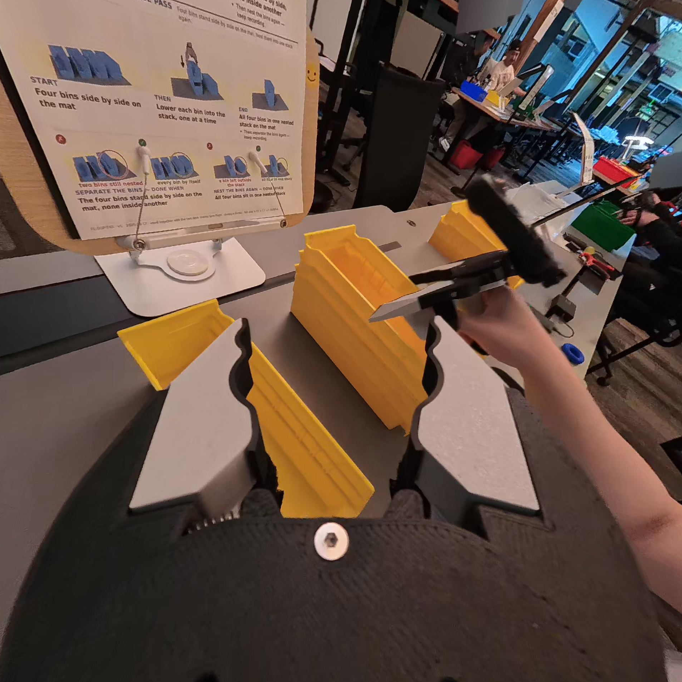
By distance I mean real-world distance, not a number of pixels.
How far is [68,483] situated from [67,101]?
0.343 metres

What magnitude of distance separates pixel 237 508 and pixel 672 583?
17.84 inches

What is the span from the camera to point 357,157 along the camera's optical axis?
3028 mm

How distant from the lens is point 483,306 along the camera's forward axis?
1.072ft

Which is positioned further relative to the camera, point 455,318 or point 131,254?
point 131,254

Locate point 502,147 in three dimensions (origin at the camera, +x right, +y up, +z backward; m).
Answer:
(2.474, 2.973, -4.401)

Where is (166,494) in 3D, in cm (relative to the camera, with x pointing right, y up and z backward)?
(-3.7, -3.3, -6.1)

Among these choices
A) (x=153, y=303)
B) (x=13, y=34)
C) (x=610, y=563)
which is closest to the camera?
(x=610, y=563)

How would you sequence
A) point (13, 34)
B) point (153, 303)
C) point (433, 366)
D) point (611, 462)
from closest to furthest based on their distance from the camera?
point (433, 366), point (13, 34), point (611, 462), point (153, 303)

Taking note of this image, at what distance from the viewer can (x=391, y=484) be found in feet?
1.287

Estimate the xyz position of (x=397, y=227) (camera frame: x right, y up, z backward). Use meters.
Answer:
(0.169, 0.344, -0.868)

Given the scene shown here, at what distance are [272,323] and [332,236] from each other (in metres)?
0.172

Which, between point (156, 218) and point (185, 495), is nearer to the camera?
point (185, 495)

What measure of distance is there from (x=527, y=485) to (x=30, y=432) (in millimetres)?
431

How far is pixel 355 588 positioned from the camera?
0.045 m

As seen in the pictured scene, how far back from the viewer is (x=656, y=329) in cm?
170.6

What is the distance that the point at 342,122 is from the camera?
223.6 cm

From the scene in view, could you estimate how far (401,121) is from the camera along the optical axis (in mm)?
979

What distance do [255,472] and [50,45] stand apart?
14.04 inches

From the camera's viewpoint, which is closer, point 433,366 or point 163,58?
point 433,366

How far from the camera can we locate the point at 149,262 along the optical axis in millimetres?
458

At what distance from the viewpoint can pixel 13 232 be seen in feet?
3.928

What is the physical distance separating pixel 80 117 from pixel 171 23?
0.386 ft
